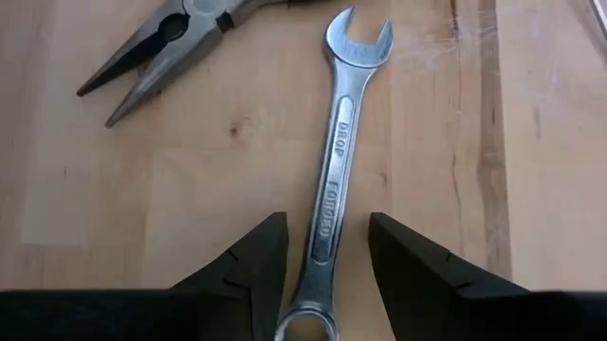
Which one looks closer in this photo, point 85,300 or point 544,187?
point 85,300

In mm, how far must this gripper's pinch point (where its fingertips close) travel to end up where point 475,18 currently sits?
91

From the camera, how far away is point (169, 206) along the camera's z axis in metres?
0.100

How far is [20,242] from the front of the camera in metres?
0.097

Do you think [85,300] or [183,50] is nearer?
[85,300]

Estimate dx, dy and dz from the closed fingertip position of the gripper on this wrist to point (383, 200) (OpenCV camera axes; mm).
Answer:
(16, -10, -8)

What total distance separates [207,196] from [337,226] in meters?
0.043

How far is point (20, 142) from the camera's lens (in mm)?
101

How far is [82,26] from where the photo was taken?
0.348 feet

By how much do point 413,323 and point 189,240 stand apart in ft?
0.230

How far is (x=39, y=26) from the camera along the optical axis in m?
0.106

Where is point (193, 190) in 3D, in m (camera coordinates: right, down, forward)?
(-0.037, 0.006, 0.101)

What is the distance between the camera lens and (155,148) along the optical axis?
10.2 cm

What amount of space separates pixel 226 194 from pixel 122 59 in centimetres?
5.7

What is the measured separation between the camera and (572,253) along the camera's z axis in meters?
0.101

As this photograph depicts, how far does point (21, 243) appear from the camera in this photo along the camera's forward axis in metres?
0.097

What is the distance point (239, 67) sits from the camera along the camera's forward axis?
0.106m

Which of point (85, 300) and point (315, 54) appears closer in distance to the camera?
point (85, 300)

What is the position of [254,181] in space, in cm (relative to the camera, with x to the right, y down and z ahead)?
(-1.7, 0.3, 10.1)

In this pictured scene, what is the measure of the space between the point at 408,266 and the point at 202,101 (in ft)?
0.269

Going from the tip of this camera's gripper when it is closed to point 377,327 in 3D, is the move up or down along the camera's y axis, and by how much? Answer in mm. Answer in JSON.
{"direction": "down", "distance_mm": 30}

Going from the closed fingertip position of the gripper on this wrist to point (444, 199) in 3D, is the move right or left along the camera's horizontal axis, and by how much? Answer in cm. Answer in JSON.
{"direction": "right", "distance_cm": 3.6}

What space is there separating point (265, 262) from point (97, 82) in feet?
0.284

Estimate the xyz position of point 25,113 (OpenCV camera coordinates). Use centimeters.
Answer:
(-9.4, -2.0, 10.2)

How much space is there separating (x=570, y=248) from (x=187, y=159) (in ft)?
0.430
